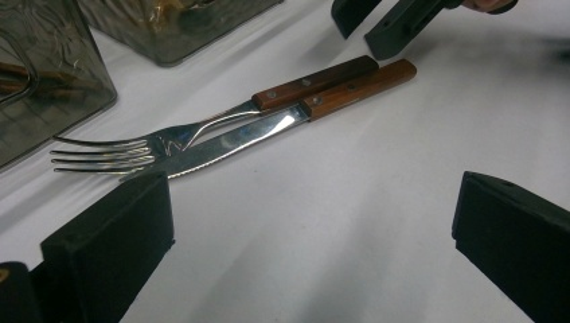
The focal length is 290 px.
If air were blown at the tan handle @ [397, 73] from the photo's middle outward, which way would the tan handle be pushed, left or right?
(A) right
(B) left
(A)
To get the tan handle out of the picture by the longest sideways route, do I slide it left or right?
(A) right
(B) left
(B)
